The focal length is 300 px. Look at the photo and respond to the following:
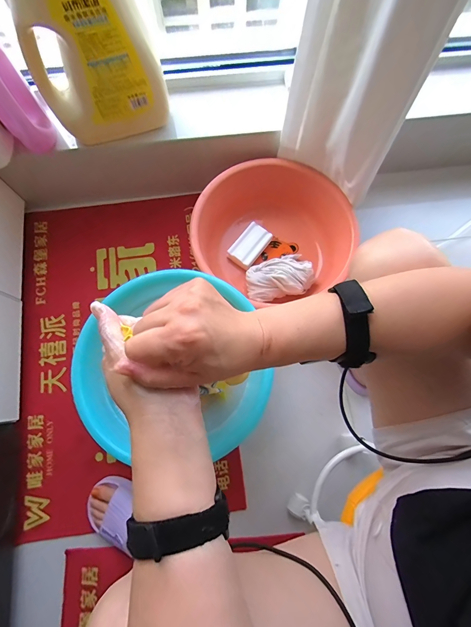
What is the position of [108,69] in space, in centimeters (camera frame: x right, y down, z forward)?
(-21.8, -41.8, 51.9)

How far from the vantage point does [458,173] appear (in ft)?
3.09

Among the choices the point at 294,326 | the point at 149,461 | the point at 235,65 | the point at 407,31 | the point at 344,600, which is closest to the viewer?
the point at 149,461

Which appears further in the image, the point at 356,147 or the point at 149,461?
the point at 356,147

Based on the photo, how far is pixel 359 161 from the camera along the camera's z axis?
583 millimetres

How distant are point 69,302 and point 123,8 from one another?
1.910 feet

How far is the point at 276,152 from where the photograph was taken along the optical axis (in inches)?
28.92

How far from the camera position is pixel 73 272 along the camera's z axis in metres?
0.78

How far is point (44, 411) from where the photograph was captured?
0.68 m

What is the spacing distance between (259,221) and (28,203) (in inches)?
23.91

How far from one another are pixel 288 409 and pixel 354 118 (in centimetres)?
60.8

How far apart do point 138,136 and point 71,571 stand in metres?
0.92

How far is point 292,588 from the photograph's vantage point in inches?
12.45

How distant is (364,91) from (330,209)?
0.29 meters

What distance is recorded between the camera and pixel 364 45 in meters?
0.42

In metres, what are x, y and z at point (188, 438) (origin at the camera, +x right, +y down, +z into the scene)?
(-0.037, 0.099, 0.239)

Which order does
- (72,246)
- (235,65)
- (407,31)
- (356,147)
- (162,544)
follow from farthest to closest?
(72,246)
(235,65)
(356,147)
(407,31)
(162,544)

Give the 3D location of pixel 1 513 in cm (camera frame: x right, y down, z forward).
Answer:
(-45.5, 38.9, 58.9)

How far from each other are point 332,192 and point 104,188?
615 mm

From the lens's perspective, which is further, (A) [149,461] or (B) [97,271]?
(B) [97,271]

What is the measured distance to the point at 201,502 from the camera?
22.3 cm

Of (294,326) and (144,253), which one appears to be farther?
(144,253)

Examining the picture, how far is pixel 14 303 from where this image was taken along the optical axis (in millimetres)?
687
